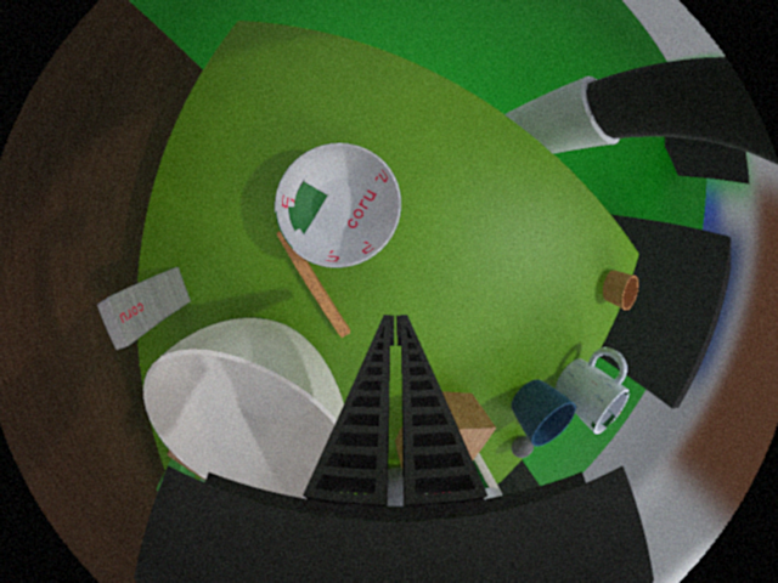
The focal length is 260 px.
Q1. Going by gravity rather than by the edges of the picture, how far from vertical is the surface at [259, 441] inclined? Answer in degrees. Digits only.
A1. 17

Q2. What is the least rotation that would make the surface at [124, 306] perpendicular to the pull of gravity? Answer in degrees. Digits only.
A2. 90

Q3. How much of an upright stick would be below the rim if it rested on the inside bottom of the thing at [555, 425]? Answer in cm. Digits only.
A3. 6.0

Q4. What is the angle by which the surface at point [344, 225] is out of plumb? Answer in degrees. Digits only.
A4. 89

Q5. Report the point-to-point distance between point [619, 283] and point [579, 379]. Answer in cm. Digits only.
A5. 13.7

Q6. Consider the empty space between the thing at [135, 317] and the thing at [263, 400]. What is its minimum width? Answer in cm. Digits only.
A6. 2.2

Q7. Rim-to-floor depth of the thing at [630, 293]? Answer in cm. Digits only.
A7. 3.0

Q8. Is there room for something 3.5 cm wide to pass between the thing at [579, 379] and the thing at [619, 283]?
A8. yes

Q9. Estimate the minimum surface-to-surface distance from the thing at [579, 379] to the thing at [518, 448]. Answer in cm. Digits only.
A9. 7.5

